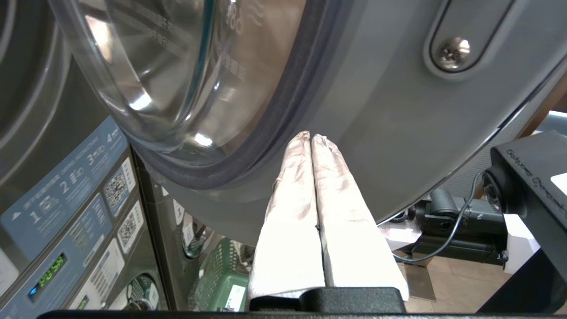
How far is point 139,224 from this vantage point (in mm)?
783

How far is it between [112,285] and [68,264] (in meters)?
0.188

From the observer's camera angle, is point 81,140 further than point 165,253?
No

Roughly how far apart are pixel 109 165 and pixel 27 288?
263 mm

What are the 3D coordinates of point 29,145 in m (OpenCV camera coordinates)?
(-0.359, -0.024, 0.406)

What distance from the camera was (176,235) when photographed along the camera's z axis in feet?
3.242

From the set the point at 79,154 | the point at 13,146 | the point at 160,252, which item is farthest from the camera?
the point at 160,252

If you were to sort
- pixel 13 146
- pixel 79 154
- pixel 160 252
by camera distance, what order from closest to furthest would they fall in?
pixel 13 146 < pixel 79 154 < pixel 160 252

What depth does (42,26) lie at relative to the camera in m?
0.416

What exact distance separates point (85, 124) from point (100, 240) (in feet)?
0.769

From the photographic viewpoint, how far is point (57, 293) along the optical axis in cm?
46.5

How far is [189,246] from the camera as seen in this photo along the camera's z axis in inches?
44.90

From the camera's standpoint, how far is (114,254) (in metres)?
0.644

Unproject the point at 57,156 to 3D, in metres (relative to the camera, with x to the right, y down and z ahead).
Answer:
(-0.356, -0.010, 0.451)

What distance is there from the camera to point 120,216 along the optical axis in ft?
2.195

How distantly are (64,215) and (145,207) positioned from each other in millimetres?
343

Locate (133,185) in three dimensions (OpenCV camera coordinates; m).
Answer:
(-0.381, 0.058, 0.732)

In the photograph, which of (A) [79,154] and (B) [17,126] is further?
(A) [79,154]

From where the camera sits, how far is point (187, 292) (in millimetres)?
1192

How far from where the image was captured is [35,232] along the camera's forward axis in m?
0.413

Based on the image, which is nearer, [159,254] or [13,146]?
[13,146]

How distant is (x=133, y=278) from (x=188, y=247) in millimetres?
371
